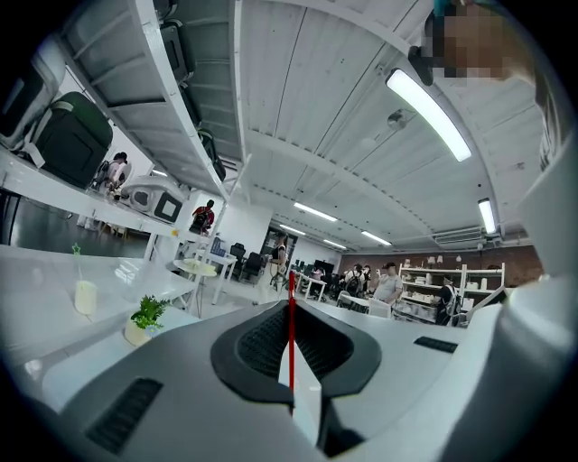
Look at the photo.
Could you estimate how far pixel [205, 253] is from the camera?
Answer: 111 cm
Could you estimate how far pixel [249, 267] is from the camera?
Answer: 411 cm
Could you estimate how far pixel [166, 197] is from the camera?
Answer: 63 cm
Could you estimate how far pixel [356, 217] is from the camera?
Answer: 384 cm
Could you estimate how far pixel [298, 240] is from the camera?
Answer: 521 cm
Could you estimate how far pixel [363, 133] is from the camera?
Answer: 151 cm
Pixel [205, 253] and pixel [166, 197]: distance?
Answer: 62 cm
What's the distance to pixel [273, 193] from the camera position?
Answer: 415 cm
